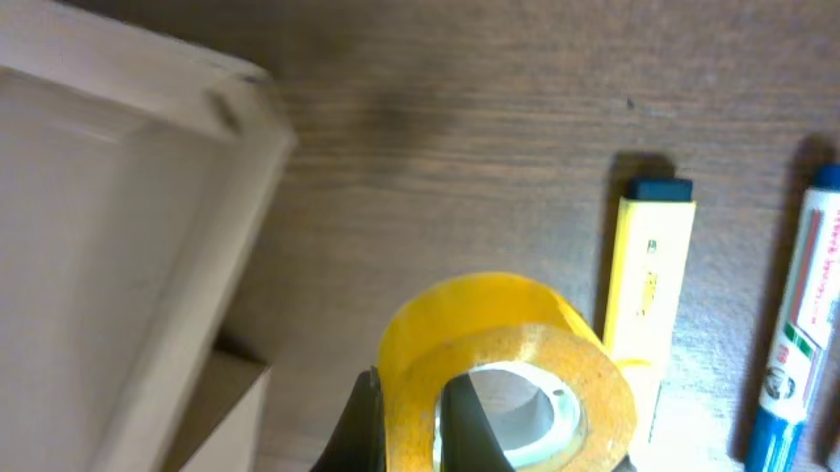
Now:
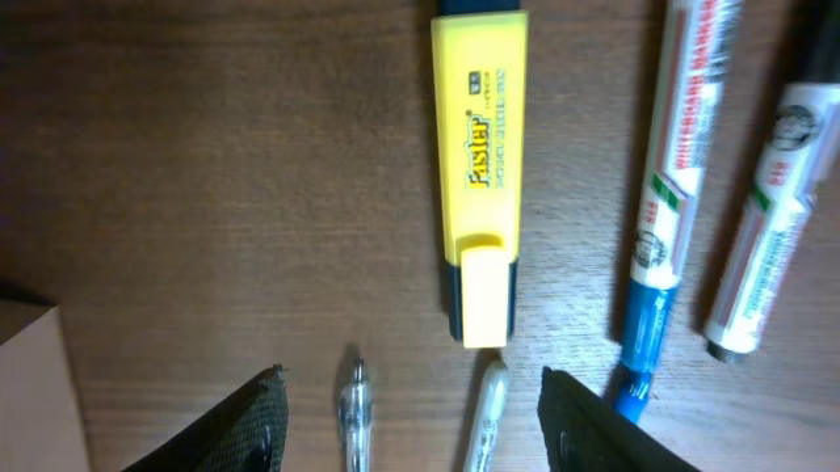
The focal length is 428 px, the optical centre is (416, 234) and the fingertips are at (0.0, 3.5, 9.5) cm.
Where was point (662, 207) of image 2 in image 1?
[793, 351]
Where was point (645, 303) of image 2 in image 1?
[773, 430]
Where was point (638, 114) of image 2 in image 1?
[772, 275]
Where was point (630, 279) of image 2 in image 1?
[758, 405]
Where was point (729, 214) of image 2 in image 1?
out of view
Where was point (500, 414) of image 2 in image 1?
out of view
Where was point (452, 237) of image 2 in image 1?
[613, 348]
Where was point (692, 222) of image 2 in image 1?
[821, 366]
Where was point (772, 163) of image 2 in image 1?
out of view
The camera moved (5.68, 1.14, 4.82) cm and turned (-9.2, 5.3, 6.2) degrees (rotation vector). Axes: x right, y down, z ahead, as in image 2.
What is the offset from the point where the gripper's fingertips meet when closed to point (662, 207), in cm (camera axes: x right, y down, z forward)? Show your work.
Match in image 1: (793, 351)
Lens distortion: small
Without the rotation = (793, 351) rotated by (9.2, -5.3, -6.2) degrees = (727, 239)
Disparity in x = 727 − 662 = 65 px
Pixels from centre = 727 − 416 = 311 px
Depth = (focal length × move right − pixels from centre × move ahead) / disparity = (428 × 5.68 − 311 × 4.82) / 65 = (2431.04 − 1499.02) / 65 = 932.02 / 65 = 14.3 cm
Right of the camera = (x − centre x) × depth / focal length = (662 − 416) × 14.3 / 428 = 8.2 cm
Down from the camera = (y − centre y) × depth / focal length = (207 − 234) × 14.3 / 428 = -0.9 cm
Offset = (right, down, depth) − fingertips = (8.2, -0.9, 14.3) − (0.0, 3.5, 9.5) = (8.2, -4.4, 4.8) cm
Between the fingers? no
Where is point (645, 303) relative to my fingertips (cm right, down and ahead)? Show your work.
Match in image 1: (773, 430)
Lens distortion: small
Without the rotation = (773, 430) rotated by (9.2, -5.3, -6.2) degrees = (709, 310)
Disparity in x = 709 − 645 = 64 px
Pixels from centre = 709 − 416 = 293 px
Depth = (focal length × move right − pixels from centre × move ahead) / disparity = (428 × 5.68 − 293 × 4.82) / 64 = (2431.04 − 1412.26) / 64 = 1018.78 / 64 = 15.9 cm
Right of the camera = (x − centre x) × depth / focal length = (645 − 416) × 15.9 / 428 = 8.5 cm
Down from the camera = (y − centre y) × depth / focal length = (303 − 234) × 15.9 / 428 = 2.6 cm
Offset = (right, down, depth) − fingertips = (8.5, 2.6, 15.9) − (0.0, 3.5, 9.5) = (8.5, -0.9, 6.4) cm
Between the fingers? no
